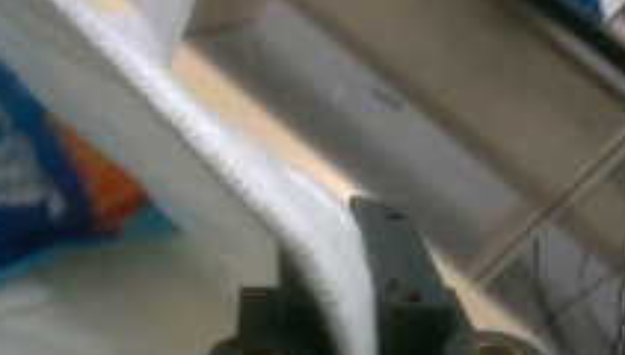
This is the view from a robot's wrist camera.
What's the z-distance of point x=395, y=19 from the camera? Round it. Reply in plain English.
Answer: Close to 1.8 m.
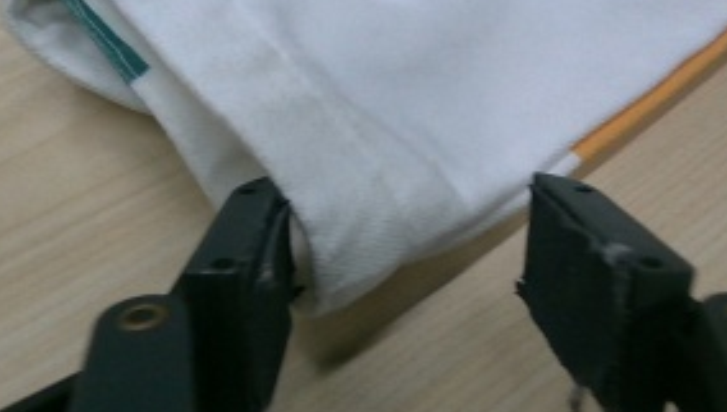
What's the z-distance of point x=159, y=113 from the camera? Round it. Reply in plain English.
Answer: Close to 0.1 m.
